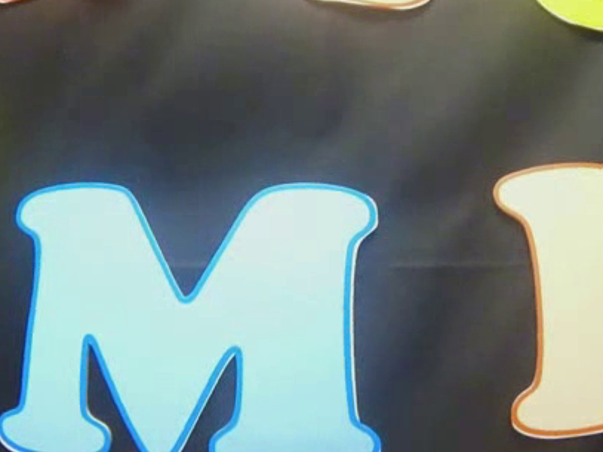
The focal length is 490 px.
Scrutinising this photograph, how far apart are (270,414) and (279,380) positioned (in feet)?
0.111

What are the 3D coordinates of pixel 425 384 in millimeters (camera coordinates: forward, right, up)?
(369, 106, -151)

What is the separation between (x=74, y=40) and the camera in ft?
1.495

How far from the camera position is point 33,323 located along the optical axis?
37.4 centimetres

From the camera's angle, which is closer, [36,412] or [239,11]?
[36,412]

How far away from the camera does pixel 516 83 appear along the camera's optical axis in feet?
1.489

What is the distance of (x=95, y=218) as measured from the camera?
0.403m

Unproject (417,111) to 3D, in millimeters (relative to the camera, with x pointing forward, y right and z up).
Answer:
(441, 112, 128)

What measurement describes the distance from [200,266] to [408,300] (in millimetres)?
180

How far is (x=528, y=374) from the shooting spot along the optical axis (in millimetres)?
372

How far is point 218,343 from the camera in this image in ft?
1.229

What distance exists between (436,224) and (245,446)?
27.4 cm

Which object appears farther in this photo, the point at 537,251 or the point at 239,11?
the point at 239,11

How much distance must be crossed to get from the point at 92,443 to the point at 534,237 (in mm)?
455

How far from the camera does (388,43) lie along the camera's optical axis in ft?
1.517

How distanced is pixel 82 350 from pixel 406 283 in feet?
0.955

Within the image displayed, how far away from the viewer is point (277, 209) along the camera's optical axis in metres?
0.410

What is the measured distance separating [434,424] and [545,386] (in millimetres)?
114

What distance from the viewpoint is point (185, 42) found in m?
0.457

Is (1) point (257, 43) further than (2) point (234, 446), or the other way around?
(1) point (257, 43)

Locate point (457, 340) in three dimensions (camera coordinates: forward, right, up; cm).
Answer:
(38.0, 13.4, -11.0)
